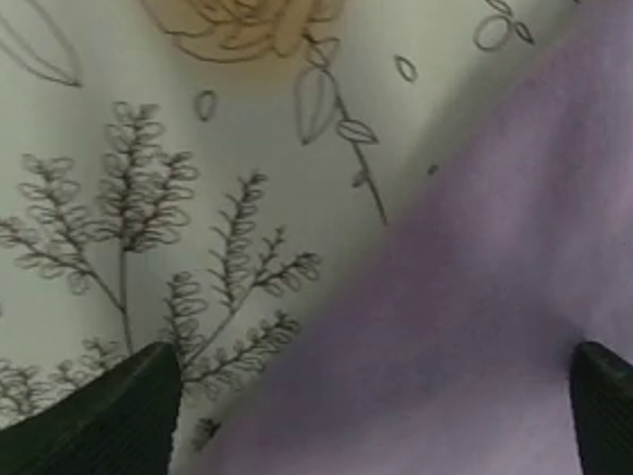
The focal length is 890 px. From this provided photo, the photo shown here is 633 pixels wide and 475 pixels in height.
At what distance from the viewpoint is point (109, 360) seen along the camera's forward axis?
0.511 ft

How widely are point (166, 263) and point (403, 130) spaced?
0.044 m

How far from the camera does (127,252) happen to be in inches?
5.69

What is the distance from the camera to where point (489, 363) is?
15.6 centimetres

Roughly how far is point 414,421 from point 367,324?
0.079 ft

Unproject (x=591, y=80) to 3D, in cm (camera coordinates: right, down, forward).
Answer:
(4.1, -2.3, 12.9)

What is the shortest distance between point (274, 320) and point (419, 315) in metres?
0.025

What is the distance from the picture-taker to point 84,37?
0.127 m

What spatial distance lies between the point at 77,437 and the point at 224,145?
0.051 meters

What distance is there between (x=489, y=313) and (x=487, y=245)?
14 millimetres

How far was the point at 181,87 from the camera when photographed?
0.131 meters

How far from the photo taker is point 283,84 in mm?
130

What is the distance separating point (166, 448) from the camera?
5.41 inches

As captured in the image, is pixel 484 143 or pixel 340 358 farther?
pixel 340 358

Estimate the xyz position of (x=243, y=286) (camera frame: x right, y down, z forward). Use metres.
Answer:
(-0.012, 0.008, 0.148)

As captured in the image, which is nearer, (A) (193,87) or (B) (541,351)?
(A) (193,87)

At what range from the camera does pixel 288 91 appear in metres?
0.131

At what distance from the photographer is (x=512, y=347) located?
0.505 ft

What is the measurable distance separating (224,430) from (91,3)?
0.259 ft

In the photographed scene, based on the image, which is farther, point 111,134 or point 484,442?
point 484,442

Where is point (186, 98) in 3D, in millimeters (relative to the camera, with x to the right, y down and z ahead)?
(-19, -20, 131)
